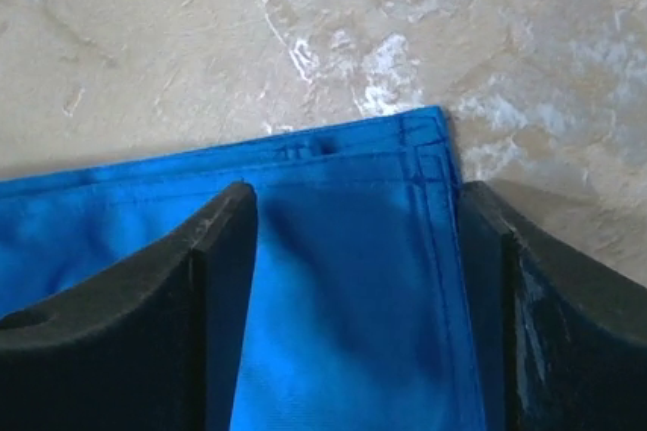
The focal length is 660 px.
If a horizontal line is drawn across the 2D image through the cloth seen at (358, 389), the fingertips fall above it.
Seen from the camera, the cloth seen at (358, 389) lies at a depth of 15.7 centimeters.
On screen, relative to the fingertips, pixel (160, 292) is lower.
